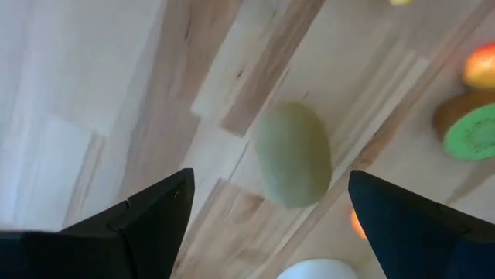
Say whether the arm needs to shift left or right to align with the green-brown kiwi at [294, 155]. right
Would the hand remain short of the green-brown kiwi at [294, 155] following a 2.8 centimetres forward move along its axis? Yes
